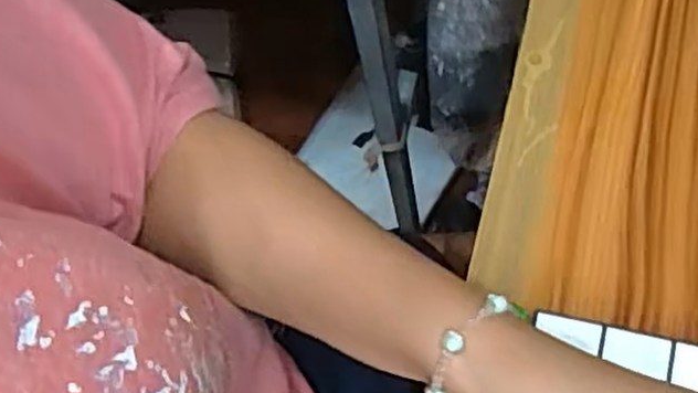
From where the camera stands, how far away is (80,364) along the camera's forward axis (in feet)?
0.806

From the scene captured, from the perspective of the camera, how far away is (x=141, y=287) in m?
0.274

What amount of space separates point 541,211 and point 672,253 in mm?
73

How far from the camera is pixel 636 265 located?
40.7cm

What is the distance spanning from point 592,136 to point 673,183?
0.052 meters

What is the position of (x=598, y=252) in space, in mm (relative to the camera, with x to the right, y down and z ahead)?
(133, 29, 413)

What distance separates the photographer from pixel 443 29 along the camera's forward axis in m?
0.721

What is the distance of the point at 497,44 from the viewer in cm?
73.5

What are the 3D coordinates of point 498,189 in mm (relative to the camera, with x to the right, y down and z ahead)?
(83, -4, 435)

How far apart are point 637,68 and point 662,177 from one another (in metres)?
0.073

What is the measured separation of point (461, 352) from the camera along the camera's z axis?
0.272m

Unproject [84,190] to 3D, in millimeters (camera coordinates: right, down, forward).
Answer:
(-96, -1, 320)

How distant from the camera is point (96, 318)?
255 millimetres

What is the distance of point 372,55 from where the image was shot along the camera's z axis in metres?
0.767

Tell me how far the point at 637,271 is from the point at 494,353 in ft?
0.554

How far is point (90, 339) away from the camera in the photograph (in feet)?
0.824
